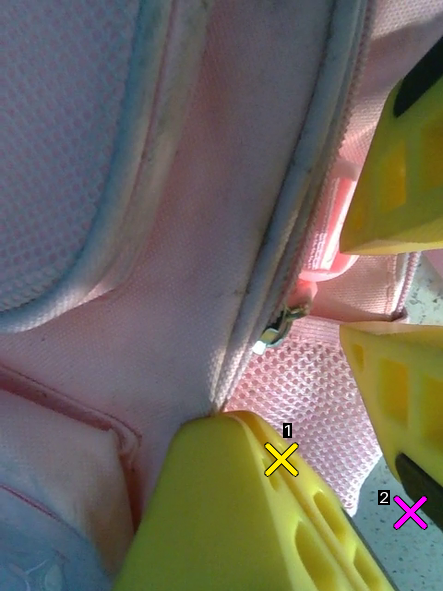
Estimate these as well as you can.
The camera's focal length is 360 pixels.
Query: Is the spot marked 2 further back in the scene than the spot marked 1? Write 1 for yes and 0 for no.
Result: 1
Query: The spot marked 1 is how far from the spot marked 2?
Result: approx. 20 cm
